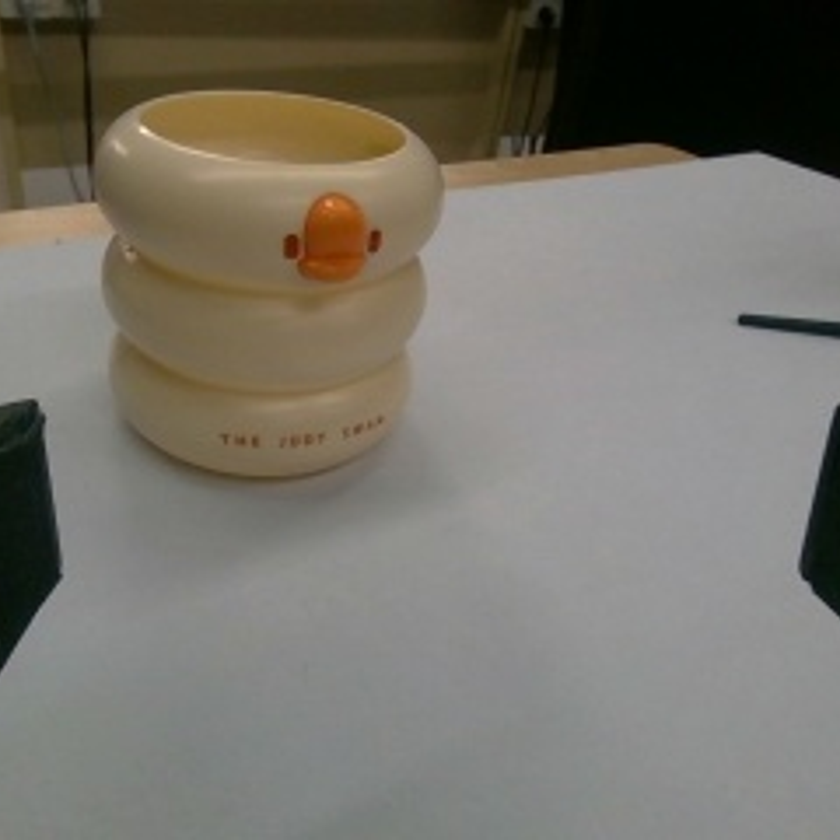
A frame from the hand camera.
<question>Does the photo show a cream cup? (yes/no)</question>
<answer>yes</answer>
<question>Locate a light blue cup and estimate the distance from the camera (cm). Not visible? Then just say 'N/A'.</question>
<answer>N/A</answer>
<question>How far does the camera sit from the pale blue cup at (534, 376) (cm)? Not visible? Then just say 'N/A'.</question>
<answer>N/A</answer>
